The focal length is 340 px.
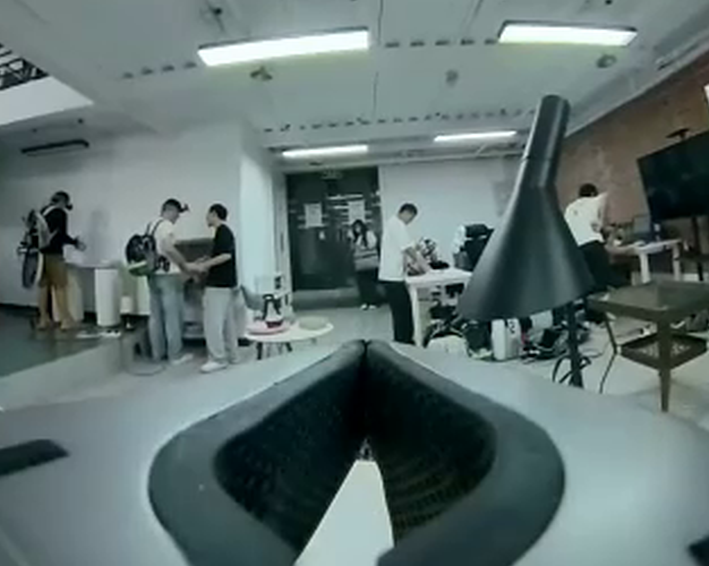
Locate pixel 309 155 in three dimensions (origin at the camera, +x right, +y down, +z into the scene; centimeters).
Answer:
(-70.1, -188.4, 483.6)

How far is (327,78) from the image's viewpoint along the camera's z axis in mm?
3148

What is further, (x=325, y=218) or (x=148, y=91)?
(x=325, y=218)

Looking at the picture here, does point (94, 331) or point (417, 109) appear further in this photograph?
point (417, 109)

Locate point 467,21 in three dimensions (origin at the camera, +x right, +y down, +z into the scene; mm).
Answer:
(964, -2135, 2196)

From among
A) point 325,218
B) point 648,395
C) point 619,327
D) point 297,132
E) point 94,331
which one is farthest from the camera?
point 325,218

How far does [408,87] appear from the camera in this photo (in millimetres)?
3461

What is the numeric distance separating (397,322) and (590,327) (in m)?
1.970

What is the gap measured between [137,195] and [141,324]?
63.91 inches

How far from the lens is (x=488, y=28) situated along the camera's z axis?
2.292 meters

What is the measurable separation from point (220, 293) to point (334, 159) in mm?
2636

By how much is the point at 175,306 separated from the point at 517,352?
129.52 inches

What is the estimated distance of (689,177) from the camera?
7.925 feet

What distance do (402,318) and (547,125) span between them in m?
3.350

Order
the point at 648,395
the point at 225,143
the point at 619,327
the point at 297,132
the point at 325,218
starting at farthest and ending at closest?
the point at 325,218 → the point at 297,132 → the point at 225,143 → the point at 619,327 → the point at 648,395

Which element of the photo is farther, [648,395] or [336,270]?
[336,270]

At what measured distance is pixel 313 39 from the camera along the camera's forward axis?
183.8 centimetres

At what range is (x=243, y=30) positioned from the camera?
7.006 feet

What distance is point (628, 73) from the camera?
294.4 cm

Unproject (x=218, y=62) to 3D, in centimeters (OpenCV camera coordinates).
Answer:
(-100.7, -150.9, 199.6)

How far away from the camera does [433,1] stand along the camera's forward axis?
195.2 cm

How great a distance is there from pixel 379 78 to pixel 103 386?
4.071 m

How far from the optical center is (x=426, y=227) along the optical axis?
494.2 cm
